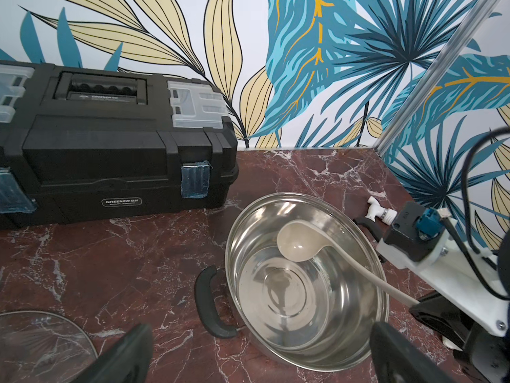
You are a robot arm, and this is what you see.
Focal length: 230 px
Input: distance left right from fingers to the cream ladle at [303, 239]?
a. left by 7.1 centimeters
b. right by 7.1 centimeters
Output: b
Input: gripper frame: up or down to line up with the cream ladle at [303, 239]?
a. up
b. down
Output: b
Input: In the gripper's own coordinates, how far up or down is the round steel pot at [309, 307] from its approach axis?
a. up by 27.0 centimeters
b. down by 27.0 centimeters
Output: b
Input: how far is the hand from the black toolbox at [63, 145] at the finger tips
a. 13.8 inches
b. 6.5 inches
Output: a
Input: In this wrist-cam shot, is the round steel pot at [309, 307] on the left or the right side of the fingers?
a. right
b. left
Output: a
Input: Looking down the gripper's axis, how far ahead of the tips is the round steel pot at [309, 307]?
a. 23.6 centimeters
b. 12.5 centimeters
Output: a
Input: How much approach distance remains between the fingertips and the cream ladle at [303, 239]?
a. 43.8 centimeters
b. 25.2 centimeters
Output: b
